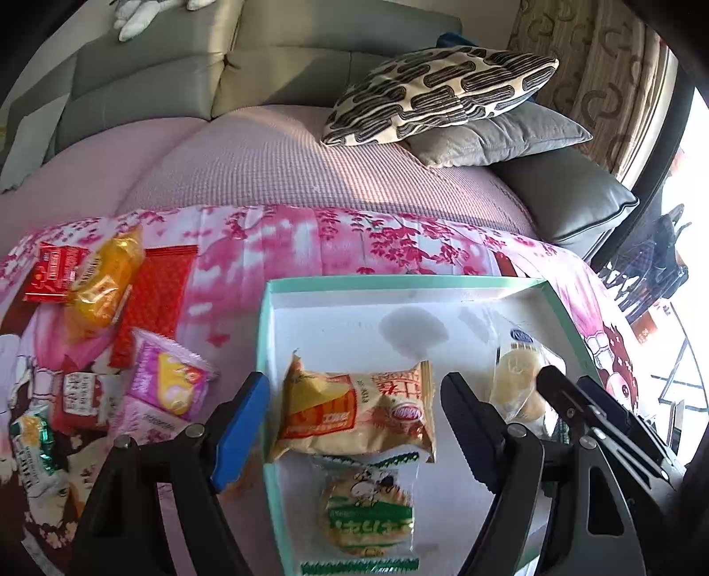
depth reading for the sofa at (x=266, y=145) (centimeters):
36.1
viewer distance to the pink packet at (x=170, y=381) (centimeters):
12.2
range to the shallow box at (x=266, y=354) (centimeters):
15.6
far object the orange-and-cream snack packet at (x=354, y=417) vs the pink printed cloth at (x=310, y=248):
pink printed cloth
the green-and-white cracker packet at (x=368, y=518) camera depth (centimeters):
10.8
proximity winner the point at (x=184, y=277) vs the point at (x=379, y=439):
point at (x=379, y=439)
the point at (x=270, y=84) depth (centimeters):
55.6
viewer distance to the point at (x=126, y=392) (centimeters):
10.2
